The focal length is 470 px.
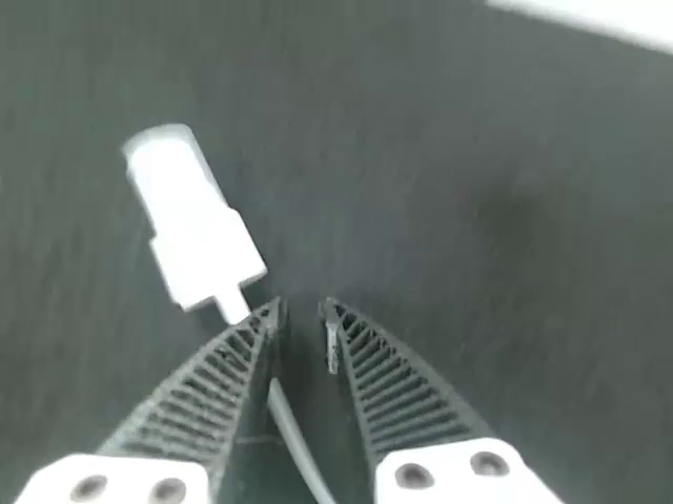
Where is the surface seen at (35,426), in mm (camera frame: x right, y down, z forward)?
(-83, 47, 127)

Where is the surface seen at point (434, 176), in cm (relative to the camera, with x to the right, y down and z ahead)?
(3.5, -2.9, 18.4)

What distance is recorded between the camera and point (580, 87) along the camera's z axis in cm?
22.5

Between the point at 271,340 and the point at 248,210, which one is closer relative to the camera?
the point at 271,340

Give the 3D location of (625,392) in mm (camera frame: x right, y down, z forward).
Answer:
(102, 51, 173)

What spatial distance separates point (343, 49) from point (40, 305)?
141 mm

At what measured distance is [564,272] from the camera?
0.19 metres

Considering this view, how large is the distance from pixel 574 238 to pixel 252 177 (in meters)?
0.13

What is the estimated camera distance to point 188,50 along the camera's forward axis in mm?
174

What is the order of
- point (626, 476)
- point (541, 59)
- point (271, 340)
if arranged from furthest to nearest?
point (541, 59) > point (626, 476) > point (271, 340)

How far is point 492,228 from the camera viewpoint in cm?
18.4

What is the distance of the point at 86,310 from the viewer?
14.3 centimetres

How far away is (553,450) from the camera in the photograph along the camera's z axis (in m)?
0.16

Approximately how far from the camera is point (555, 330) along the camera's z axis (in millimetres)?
176

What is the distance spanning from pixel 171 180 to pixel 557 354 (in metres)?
0.15

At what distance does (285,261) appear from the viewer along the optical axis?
0.16 meters

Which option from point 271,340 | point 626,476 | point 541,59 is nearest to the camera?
point 271,340

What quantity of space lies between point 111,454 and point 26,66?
0.14m

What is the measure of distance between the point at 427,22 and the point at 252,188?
0.366 feet

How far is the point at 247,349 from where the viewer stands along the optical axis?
10.8 cm

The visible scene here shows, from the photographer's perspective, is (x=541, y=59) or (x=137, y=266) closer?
(x=137, y=266)
